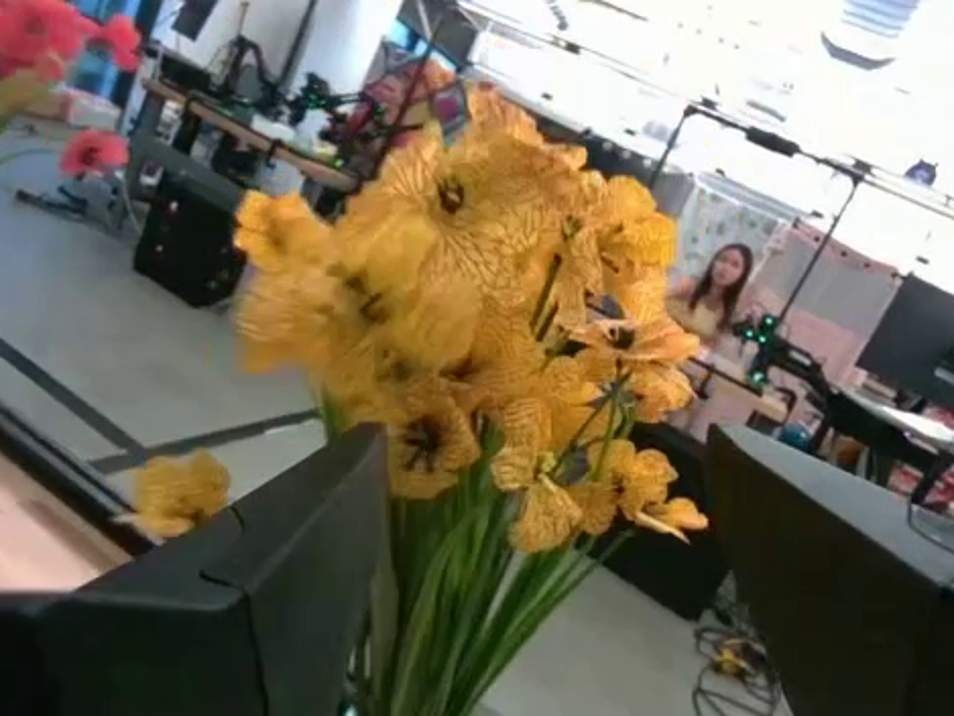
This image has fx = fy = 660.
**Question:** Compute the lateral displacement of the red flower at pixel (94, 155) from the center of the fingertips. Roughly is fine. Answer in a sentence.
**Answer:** Measured sideways from the fingers, the position of the red flower at pixel (94, 155) is 0.22 m left.

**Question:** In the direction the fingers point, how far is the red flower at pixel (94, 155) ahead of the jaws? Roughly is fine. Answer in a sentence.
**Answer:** The approach-axis offset between the TCP and the red flower at pixel (94, 155) is 0.25 m.

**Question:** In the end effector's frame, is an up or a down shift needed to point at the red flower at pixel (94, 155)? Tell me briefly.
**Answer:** Move up.

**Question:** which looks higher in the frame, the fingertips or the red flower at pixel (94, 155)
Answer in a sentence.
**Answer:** In the frame, the red flower at pixel (94, 155) appears higher than the fingertips.

